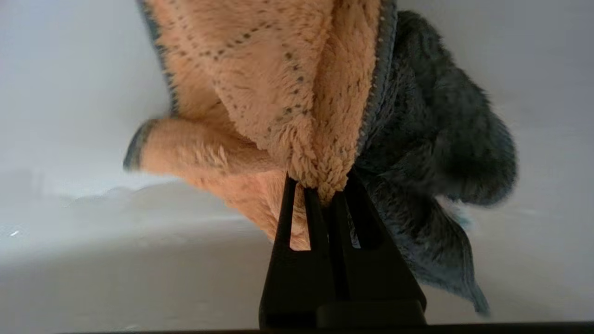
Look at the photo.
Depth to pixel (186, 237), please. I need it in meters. 0.197 m
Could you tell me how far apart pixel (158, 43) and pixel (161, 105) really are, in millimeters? 28 mm
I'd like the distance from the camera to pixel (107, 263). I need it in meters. 0.195 m
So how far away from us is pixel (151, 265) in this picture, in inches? 7.8 in
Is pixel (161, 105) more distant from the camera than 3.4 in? yes
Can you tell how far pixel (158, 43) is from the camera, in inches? 4.9 in
